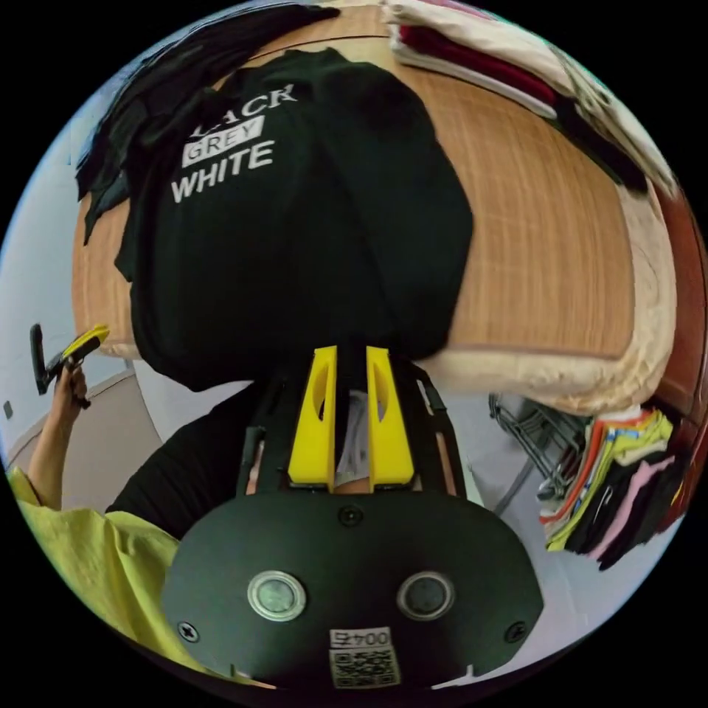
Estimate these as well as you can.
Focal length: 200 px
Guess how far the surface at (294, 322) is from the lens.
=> 0.30 meters.
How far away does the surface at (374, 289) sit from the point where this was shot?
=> 0.26 meters.
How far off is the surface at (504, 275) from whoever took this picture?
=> 0.24 meters.
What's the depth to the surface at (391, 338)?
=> 0.27 meters.
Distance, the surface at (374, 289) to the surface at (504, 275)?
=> 0.20 meters.
